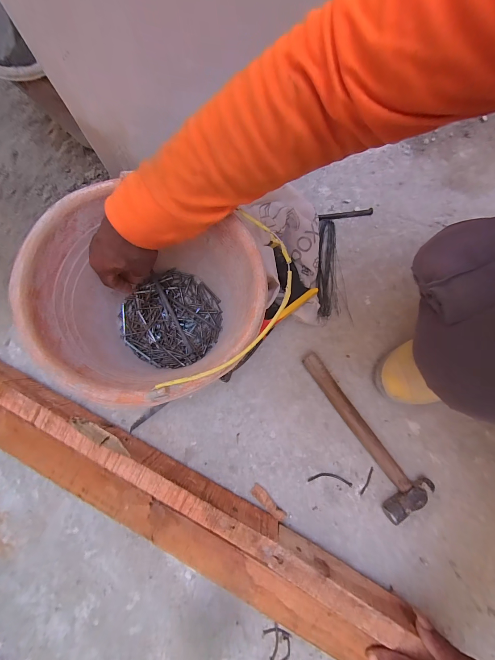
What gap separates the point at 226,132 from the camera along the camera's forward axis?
9.48 inches

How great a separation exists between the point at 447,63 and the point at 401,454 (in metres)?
0.49

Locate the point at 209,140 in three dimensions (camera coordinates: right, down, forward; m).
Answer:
(-0.034, -0.170, 0.249)

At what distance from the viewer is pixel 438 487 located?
43.5 centimetres

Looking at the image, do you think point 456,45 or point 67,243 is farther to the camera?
point 67,243

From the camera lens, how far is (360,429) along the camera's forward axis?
1.441ft

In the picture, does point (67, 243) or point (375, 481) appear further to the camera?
point (375, 481)

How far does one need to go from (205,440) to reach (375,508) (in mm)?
296

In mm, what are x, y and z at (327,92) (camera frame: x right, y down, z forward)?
(61, -180, 209)

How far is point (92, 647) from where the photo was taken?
0.38 meters

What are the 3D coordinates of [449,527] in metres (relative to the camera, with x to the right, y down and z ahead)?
(0.322, 0.314, 0.418)

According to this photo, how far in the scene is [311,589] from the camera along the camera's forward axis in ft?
1.15

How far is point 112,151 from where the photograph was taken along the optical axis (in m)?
0.35

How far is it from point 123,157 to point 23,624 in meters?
0.67

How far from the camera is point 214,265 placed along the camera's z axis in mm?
452

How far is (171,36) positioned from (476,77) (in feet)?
0.96

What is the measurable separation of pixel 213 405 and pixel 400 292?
0.42 m

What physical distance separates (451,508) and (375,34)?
59.1cm

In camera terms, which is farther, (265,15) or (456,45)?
(265,15)

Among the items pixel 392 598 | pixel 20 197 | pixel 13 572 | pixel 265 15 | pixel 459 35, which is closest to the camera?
pixel 459 35

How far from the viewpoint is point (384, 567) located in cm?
40.2

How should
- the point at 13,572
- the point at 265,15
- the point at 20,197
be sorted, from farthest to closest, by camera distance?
1. the point at 20,197
2. the point at 13,572
3. the point at 265,15

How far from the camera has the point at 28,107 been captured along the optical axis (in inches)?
26.28
